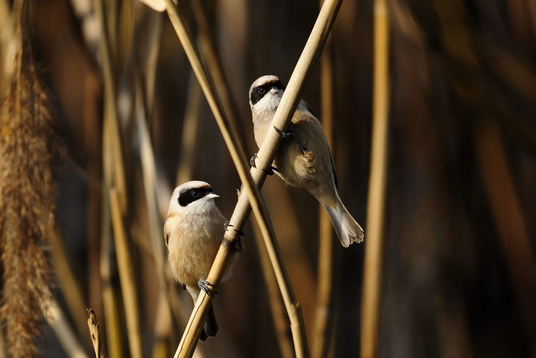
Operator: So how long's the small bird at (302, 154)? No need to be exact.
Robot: 10 cm
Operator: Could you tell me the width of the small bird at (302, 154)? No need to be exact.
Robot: 3 cm
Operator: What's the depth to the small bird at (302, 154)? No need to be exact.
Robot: 44 cm
